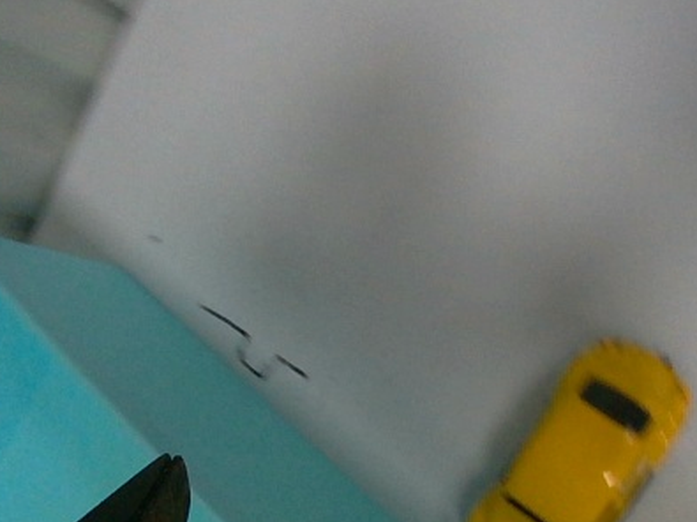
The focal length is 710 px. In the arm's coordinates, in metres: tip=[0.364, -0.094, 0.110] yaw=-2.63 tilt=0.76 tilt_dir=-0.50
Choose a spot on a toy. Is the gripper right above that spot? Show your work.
Toy: pixel (583, 469)
Spot straight below the gripper: (617, 417)
Error right in the picture ≈ -0.011 m
Error up in the picture ≈ -0.018 m
Picture right, in the arm's axes = (cos(yaw), sin(yaw)) = (cos(-2.63), sin(-2.63)) = (-0.872, -0.490)
Picture up, in the arm's axes = (-sin(yaw), cos(yaw)) = (0.490, -0.872)
Move = error right * picture right + error up * picture up = -0.011 * (-0.872, -0.490) + (-0.018) * (0.490, -0.872) = (0.001, 0.021) m
New position = tip + move = (0.364, -0.094) + (0.001, 0.021) = (0.365, -0.073) m
Distance to move = sqrt(0.001^2 + 0.021^2) = 0.021 m
Lined up (within 0.02 m)? 0.021 >= 0.02, so no
